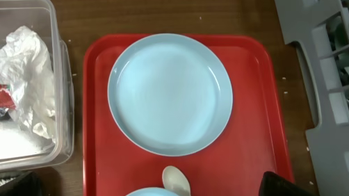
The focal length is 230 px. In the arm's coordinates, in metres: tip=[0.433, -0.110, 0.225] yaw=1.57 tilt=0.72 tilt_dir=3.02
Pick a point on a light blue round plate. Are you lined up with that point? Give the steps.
Light blue round plate: pixel (169, 92)
Spot straight below the gripper: (132, 168)
Error right in the picture ≈ 0.051 m
Error up in the picture ≈ 0.112 m
Picture right, in the arm's axes = (cos(yaw), sin(yaw)) = (cos(1.57), sin(1.57)) = (0.001, 1.000)
Picture up, in the arm's axes = (-sin(yaw), cos(yaw)) = (-1.000, 0.001)
Move = error right × picture right + error up × picture up = 0.051 × (0.001, 1.000) + 0.112 × (-1.000, 0.001) = (-0.112, 0.051) m
New position = tip + move = (0.433, -0.110) + (-0.112, 0.051) = (0.321, -0.059) m
Length of the move = √((-0.112)² + 0.051²) = 0.123 m
Lined up (within 0.02 m)? 0.123 ≥ 0.02, so no
